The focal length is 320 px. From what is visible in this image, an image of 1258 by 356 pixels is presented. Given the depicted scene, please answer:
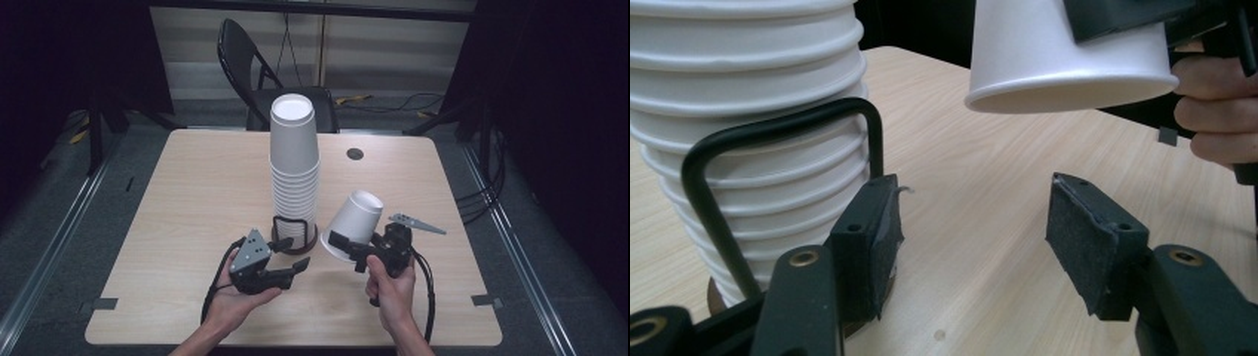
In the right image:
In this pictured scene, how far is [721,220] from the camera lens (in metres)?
0.108

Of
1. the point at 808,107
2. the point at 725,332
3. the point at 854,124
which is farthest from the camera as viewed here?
the point at 854,124

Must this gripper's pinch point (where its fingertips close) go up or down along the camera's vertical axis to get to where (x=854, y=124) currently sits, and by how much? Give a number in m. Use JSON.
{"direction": "up", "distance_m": 0.028}

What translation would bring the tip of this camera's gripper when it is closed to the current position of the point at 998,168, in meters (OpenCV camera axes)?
(0.043, -0.015, 0.200)

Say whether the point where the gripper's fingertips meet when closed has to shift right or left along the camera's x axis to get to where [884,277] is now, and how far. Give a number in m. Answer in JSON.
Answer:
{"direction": "left", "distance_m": 0.026}

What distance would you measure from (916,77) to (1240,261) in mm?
431

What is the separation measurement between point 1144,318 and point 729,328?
0.279ft

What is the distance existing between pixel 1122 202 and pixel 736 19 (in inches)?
11.83

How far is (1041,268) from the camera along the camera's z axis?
0.221 metres

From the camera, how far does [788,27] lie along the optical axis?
93 millimetres

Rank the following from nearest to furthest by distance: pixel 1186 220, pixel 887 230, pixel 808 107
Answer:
pixel 887 230 < pixel 808 107 < pixel 1186 220

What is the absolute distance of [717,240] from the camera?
111 mm

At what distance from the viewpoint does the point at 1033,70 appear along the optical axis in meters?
0.113

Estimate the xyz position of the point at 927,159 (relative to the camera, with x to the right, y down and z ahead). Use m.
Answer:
(-0.015, -0.018, 0.317)

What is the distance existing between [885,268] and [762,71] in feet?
0.222

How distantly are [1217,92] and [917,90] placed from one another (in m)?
0.364

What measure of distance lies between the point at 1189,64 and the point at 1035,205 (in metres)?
0.147

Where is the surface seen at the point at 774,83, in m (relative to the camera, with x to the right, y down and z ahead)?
(-0.051, -0.028, 0.097)

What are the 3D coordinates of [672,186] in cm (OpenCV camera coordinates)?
(-9.7, 0.3, 11.4)

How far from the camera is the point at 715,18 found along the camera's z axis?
0.083m

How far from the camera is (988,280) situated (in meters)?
0.208

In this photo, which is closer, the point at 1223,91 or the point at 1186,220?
the point at 1223,91

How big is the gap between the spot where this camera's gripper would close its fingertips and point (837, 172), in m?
0.056

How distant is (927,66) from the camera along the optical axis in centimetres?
55.1

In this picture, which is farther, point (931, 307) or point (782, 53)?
point (931, 307)

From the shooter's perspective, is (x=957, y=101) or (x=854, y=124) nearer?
(x=854, y=124)

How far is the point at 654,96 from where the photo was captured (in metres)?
0.091
